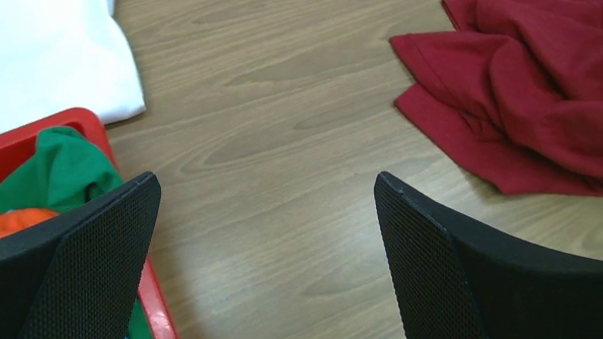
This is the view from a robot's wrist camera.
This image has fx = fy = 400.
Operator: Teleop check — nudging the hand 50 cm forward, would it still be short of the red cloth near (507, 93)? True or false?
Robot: false
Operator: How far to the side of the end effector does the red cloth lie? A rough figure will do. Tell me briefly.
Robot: 23 cm right.
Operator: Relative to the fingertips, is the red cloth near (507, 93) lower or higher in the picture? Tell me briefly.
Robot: In the picture, the red cloth near (507, 93) appears higher than the fingertips.
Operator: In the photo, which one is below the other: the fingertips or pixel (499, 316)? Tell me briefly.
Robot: In the photo, pixel (499, 316) is below the fingertips.
